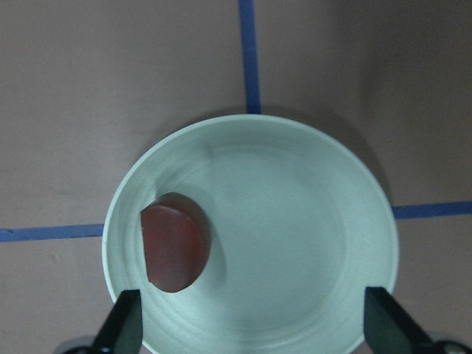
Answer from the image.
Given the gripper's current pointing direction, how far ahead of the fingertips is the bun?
64 millimeters.
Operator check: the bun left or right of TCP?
Left.
